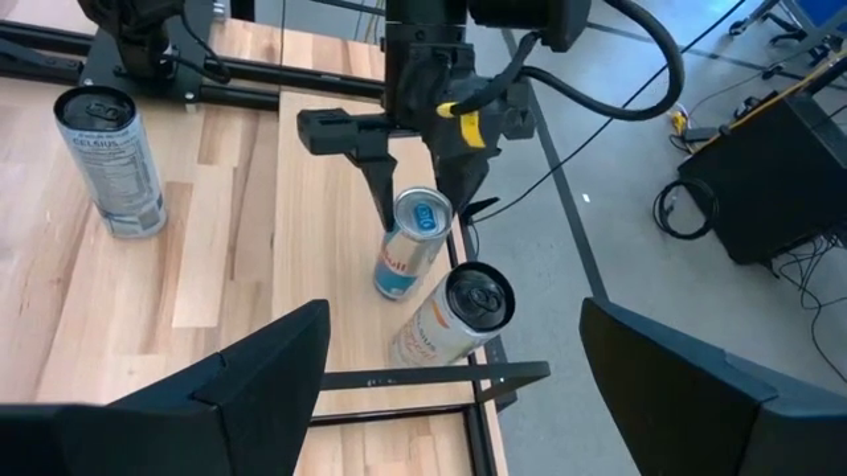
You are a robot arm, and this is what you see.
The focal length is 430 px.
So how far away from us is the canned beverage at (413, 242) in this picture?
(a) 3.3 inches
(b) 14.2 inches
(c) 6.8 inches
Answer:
b
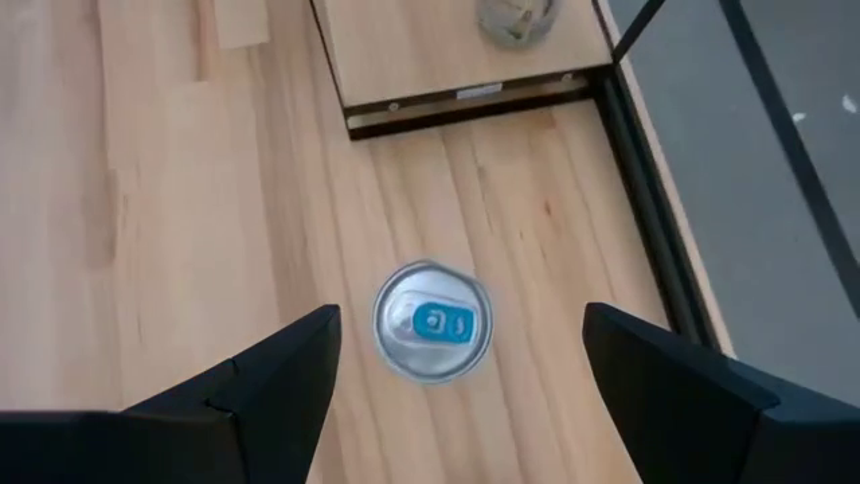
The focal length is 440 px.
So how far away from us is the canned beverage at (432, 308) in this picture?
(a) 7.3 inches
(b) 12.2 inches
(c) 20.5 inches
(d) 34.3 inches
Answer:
a
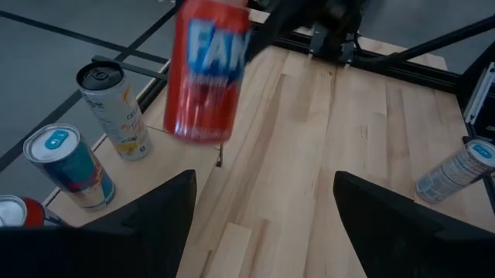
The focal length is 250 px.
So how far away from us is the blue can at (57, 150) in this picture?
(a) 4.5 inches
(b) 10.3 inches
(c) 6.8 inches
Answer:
b
